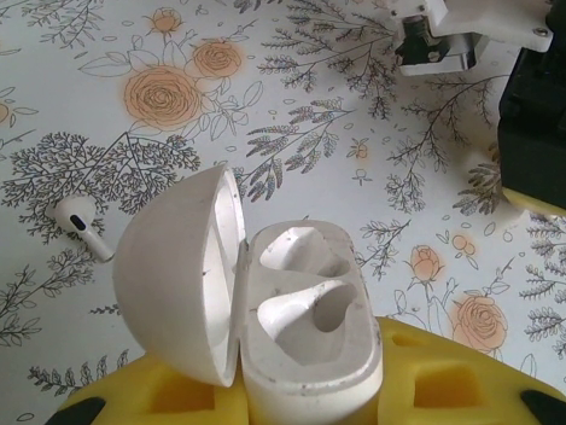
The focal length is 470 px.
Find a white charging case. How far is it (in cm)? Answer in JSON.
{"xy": [206, 296], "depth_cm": 5.8}
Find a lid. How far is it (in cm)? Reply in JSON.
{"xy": [180, 256], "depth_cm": 6.0}
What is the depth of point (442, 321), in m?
0.226
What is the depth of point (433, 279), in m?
0.236
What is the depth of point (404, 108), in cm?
29.0
